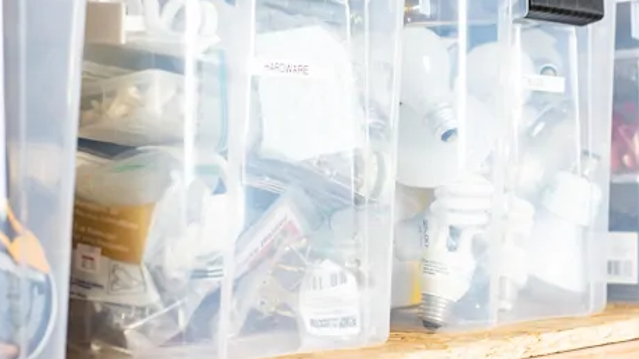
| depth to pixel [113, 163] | 1.31 m |
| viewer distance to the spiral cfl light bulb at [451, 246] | 1.49 m |
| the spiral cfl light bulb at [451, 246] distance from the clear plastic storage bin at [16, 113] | 0.39 m |
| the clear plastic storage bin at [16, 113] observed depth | 1.21 m |
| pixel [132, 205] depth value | 1.30 m |
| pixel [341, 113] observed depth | 1.40 m |
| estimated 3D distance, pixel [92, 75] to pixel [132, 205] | 0.09 m |
